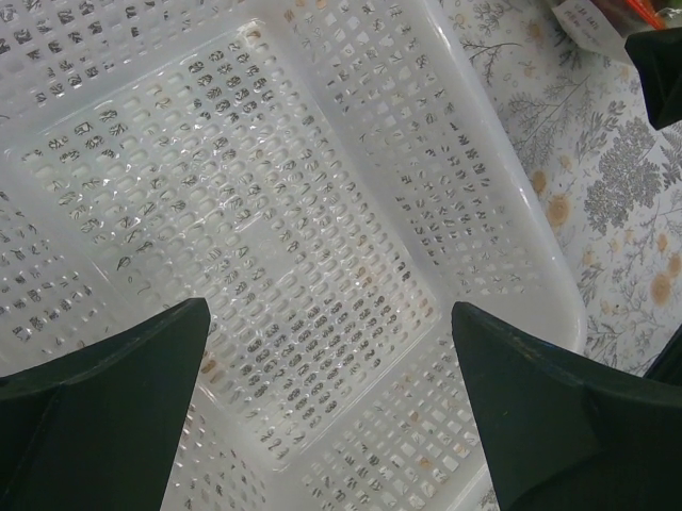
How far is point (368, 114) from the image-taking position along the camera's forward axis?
11.32 inches

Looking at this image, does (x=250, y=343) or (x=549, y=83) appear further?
(x=549, y=83)

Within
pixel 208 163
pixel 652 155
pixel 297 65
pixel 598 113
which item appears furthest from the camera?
pixel 652 155

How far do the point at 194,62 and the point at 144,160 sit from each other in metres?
0.07

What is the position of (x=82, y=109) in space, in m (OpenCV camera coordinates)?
(-0.149, -0.090, 0.247)

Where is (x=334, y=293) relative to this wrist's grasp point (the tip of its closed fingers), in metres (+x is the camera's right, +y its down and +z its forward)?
(0.003, 0.008, 0.168)

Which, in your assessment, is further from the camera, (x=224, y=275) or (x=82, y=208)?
(x=224, y=275)

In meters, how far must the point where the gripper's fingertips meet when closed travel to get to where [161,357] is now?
0.06

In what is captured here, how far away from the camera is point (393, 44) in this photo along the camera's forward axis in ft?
0.80

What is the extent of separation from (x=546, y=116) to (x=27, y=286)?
0.45 meters

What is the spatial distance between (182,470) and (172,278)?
127 mm

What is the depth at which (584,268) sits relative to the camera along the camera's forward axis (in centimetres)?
43.9

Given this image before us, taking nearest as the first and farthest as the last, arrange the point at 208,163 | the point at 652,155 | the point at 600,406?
the point at 600,406 < the point at 208,163 < the point at 652,155

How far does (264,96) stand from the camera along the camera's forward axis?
0.966ft

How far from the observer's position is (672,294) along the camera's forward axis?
20.06 inches

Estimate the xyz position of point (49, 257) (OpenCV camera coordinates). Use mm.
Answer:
(-165, -1, 241)

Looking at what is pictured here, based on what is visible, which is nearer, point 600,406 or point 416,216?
point 600,406

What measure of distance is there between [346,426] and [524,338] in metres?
0.25

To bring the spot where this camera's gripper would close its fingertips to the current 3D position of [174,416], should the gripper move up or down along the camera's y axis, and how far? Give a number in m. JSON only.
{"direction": "down", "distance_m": 0.027}

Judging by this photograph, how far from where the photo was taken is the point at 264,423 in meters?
0.30

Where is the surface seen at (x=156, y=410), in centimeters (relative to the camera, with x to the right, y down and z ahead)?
(-4.6, 3.9, 10.8)

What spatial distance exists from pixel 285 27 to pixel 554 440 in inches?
11.60

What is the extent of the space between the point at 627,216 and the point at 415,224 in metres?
0.31

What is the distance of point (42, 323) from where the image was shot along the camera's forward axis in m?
0.24

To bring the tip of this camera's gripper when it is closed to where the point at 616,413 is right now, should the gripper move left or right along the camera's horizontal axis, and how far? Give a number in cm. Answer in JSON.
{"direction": "right", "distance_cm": 4.5}

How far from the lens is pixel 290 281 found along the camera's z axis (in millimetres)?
303

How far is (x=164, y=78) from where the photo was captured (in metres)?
0.27
